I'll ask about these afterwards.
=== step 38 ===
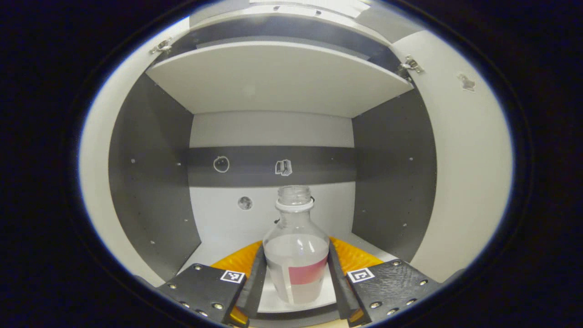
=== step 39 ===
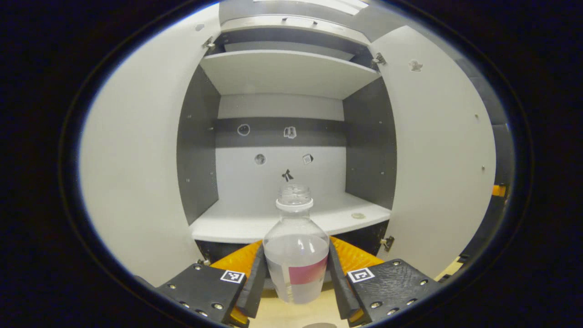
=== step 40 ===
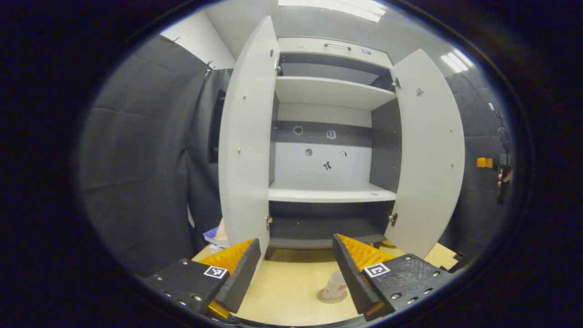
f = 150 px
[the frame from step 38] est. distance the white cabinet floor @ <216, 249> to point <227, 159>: 310mm
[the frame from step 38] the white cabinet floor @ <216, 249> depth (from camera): 328mm
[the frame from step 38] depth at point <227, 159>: 360mm
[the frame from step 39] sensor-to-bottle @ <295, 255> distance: 95mm
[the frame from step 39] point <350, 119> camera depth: 527mm
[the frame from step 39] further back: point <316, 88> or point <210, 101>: point <316, 88>
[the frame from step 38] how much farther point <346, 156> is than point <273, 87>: 174mm
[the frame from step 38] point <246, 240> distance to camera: 367mm
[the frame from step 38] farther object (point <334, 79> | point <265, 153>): point <265, 153>
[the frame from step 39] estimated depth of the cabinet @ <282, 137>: 520mm
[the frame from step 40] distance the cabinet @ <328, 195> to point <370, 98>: 519mm
